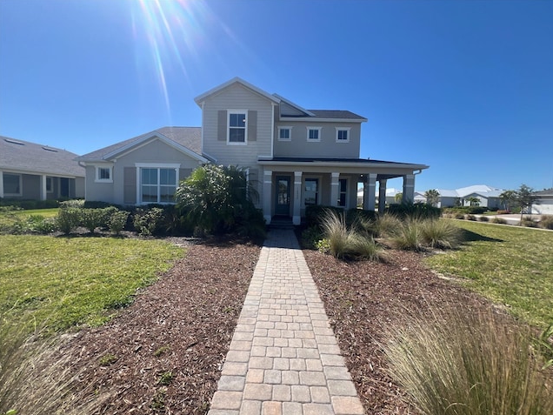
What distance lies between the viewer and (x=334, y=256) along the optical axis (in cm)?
737

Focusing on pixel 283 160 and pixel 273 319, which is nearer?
pixel 273 319

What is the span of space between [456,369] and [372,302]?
2.50 m

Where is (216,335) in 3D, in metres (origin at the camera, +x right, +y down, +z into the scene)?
(-0.78, 1.67, 3.23)

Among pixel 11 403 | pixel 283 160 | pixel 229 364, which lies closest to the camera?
pixel 11 403

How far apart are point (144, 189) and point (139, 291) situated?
394 inches

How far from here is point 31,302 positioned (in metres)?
4.03

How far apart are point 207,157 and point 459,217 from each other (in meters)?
27.8

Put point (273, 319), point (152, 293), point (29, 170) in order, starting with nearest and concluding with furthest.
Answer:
point (273, 319) → point (152, 293) → point (29, 170)

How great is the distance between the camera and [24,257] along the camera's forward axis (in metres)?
6.56

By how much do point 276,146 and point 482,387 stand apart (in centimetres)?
1539

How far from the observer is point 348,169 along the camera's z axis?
13.0 m

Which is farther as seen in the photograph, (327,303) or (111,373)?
(327,303)

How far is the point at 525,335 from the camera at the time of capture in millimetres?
1821

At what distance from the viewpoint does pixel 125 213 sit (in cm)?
1078

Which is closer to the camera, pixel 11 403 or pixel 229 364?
pixel 11 403

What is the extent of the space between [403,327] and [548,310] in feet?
11.6

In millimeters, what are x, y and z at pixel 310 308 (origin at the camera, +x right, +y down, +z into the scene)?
(574, 1676, 4095)

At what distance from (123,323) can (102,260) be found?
12.4 ft

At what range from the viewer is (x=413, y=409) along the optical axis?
2.14m

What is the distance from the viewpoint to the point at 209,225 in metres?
9.85

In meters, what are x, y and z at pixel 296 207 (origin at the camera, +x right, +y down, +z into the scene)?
(1.06, -0.02, 13.23)

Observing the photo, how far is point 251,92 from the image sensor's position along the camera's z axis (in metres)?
13.8
